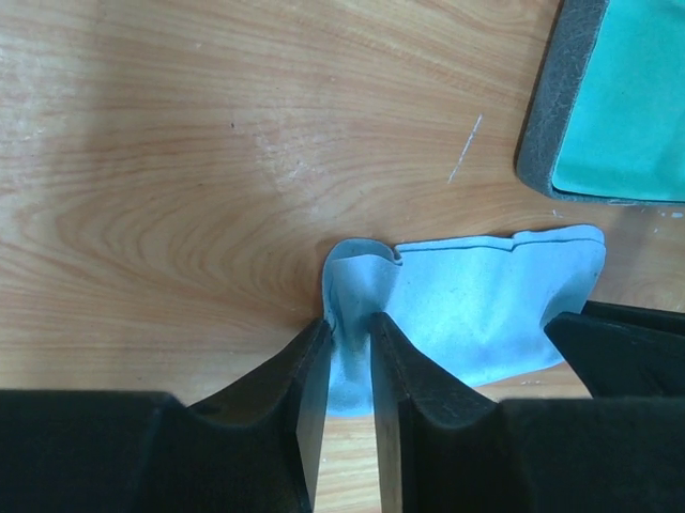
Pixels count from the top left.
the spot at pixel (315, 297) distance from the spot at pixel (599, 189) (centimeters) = 11
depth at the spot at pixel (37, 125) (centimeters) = 10
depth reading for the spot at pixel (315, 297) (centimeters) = 15
